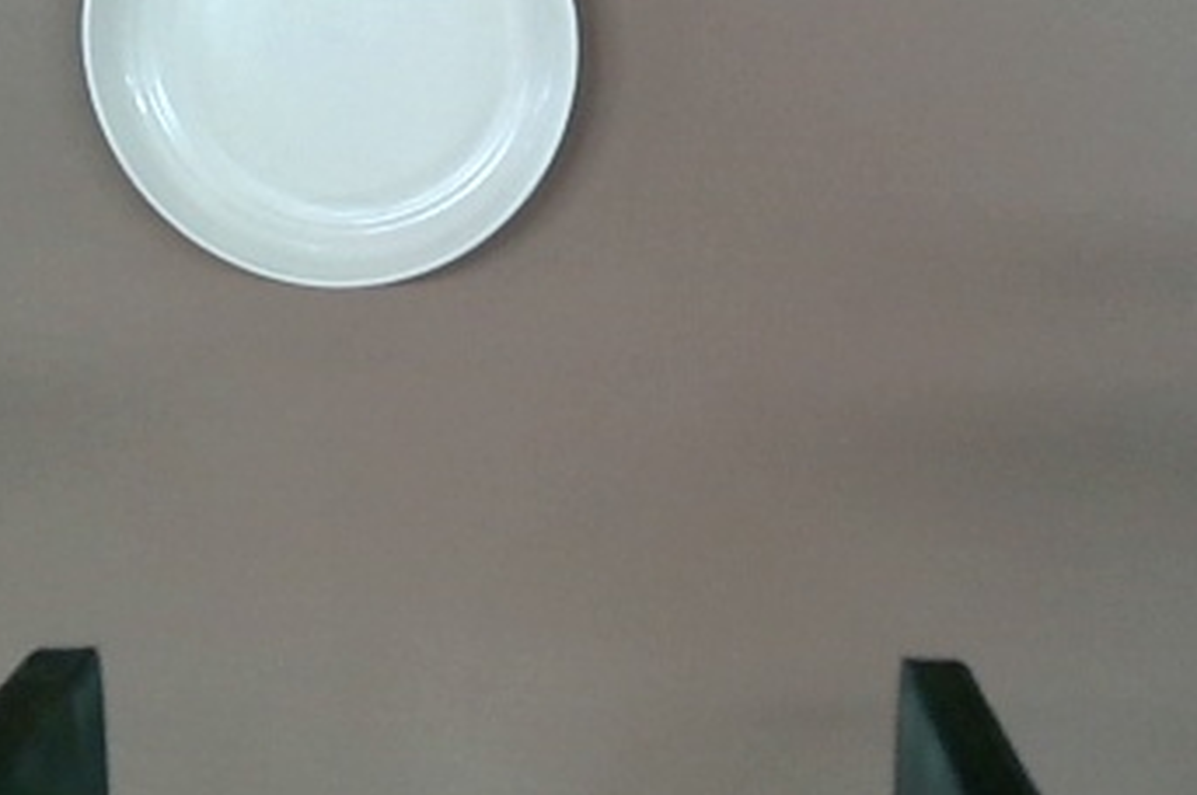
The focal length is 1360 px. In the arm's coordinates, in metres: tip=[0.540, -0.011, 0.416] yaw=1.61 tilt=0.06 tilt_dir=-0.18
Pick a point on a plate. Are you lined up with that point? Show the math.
Plate: at (326, 8)
Where the gripper would land: (580, 162)
Offset right in the picture ≈ -0.104 m
Offset up in the picture ≈ 0.066 m
Picture right, in the arm's axes = (cos(yaw), sin(yaw)) = (cos(1.61), sin(1.61)) = (-0.039, 0.999)
Picture up, in the arm's axes = (-sin(yaw), cos(yaw)) = (-0.999, -0.039)
Move = offset right × picture right + offset up × picture up = -0.104 × (-0.039, 0.999) + 0.066 × (-0.999, -0.039) = (-0.062, -0.106) m
Target = tip + move = (0.540, -0.011) + (-0.062, -0.106) = (0.478, -0.117) m
Length of the move = √((-0.062)² + (-0.106)²) = 0.123 m
Lined up (within 0.02 m)? 0.123 ≥ 0.02, so no
